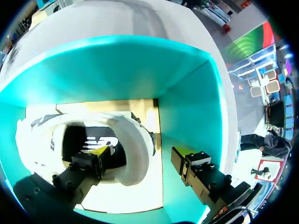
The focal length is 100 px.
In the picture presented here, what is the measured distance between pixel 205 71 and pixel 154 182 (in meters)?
0.21

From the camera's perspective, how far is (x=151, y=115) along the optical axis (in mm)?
186

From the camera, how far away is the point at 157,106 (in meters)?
0.19

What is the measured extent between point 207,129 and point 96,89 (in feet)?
0.41

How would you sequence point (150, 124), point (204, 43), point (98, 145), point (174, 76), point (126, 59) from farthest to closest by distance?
1. point (204, 43)
2. point (150, 124)
3. point (98, 145)
4. point (174, 76)
5. point (126, 59)

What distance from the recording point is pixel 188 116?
3.92 inches

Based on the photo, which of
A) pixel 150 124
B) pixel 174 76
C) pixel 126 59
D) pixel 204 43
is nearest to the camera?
pixel 126 59

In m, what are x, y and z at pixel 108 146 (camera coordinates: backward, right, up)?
(-0.103, -0.043, -0.040)

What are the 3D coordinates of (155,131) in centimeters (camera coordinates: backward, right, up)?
(-18.5, 1.9, -3.7)

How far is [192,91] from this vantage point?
9.0cm

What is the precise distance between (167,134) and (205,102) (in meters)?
0.09

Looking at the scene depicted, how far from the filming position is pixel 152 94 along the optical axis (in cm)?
16.0

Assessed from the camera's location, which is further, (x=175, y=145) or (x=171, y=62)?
(x=175, y=145)

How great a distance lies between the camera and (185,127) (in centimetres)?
10.6

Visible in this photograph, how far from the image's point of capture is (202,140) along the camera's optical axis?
7.8cm

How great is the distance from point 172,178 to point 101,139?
0.13 metres

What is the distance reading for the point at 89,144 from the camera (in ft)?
0.38

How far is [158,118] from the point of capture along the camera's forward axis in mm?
188

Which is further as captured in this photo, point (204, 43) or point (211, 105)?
point (204, 43)

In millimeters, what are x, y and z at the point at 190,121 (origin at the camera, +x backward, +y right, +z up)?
(-97, 48, -11)

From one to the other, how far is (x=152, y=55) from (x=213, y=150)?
0.285 ft

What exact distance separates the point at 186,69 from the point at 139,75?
0.148 feet
